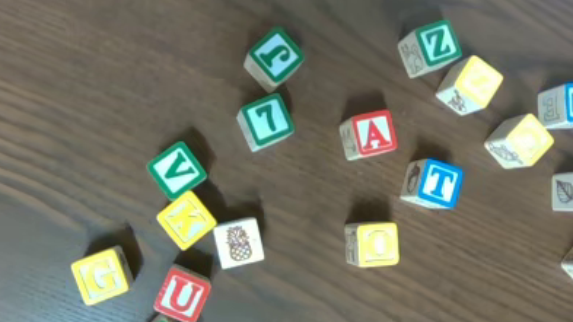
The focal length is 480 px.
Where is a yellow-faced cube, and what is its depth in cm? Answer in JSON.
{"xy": [185, 217], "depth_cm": 32.0}
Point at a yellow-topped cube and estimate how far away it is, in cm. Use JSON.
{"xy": [474, 79], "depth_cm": 35.0}
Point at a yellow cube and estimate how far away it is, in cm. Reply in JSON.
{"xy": [101, 271], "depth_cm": 31.3}
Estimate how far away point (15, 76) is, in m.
0.337
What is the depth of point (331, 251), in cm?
36.4
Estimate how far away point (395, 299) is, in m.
0.370
